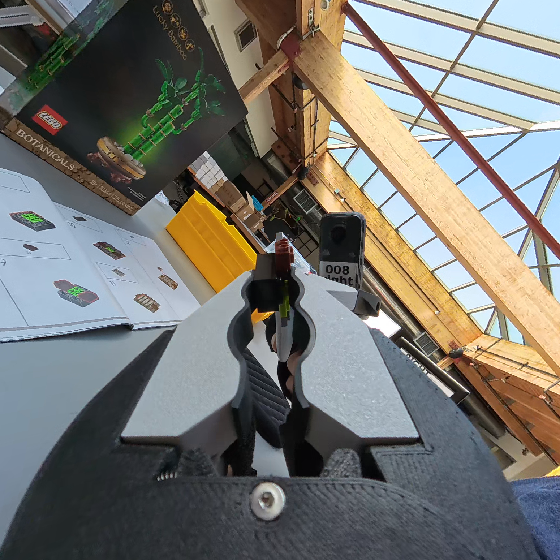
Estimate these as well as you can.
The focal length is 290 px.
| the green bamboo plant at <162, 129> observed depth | 42.9 centimeters |
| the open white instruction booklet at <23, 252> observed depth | 22.4 centimeters |
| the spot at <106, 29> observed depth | 32.8 centimeters |
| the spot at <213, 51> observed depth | 39.8 centimeters |
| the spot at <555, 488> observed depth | 27.0 centimeters |
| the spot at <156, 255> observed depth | 47.0 centimeters |
